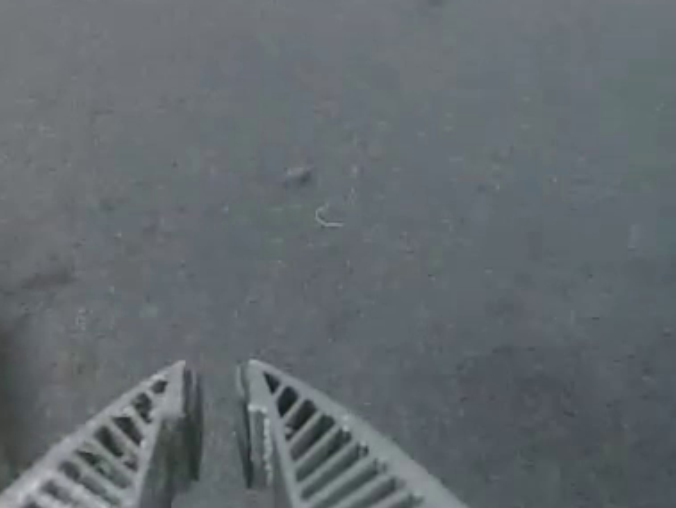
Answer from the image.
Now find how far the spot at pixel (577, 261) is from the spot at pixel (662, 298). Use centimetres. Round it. 3 centimetres
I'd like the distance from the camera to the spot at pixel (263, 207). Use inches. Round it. 11 inches
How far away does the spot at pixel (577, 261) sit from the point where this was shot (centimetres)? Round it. 26 centimetres
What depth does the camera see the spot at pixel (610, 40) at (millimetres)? 316 millimetres
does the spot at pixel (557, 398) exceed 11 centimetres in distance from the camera Yes
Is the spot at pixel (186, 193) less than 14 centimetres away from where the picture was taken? No
